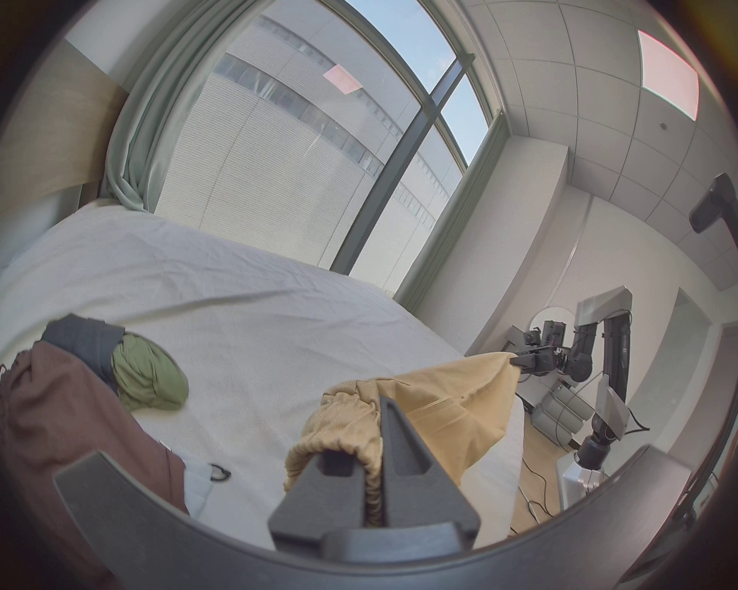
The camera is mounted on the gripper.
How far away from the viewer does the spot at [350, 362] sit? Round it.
roughly 0.5 m
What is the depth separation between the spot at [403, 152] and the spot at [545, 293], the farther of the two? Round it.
roughly 0.7 m
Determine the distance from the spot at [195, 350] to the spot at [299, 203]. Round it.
roughly 1.2 m
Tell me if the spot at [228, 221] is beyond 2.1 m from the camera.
nope
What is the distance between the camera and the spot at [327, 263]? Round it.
roughly 1.6 m
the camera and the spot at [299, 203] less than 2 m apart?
yep
